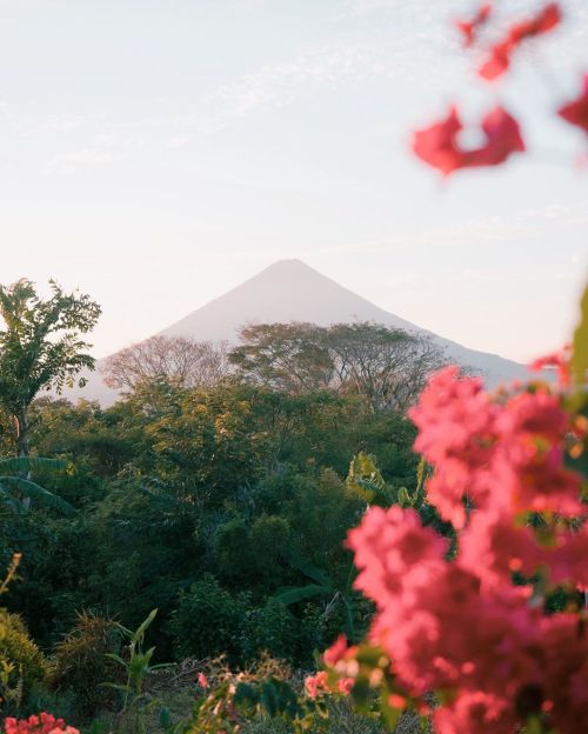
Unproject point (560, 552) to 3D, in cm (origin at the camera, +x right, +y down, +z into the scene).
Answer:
(38, 27, 125)

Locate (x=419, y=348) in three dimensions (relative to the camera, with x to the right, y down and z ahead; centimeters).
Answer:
(429, -62, 2995)

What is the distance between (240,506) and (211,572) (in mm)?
1059

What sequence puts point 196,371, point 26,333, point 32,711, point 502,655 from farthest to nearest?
point 196,371
point 26,333
point 32,711
point 502,655

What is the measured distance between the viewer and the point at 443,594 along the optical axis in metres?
1.34

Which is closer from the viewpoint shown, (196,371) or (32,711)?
(32,711)

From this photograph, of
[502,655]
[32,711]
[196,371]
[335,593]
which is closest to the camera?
[502,655]

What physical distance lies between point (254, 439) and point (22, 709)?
19.8 feet

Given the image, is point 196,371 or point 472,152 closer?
point 472,152

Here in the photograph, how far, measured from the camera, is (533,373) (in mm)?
1654

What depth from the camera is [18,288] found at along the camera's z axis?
18.2 meters

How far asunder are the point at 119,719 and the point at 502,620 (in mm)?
7136

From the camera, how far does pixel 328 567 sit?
40.6ft

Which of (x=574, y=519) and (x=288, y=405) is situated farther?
(x=288, y=405)

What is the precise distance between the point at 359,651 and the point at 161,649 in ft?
36.1

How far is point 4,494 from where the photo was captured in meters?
12.4

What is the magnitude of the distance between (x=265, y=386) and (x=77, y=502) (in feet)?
18.4

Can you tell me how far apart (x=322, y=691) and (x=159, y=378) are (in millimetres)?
13324

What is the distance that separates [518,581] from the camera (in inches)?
461

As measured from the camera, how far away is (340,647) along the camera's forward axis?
1.91 metres

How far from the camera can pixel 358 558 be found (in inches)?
59.9

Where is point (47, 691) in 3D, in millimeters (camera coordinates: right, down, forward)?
(-2501, 3289, 8875)

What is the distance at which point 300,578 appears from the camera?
1239cm
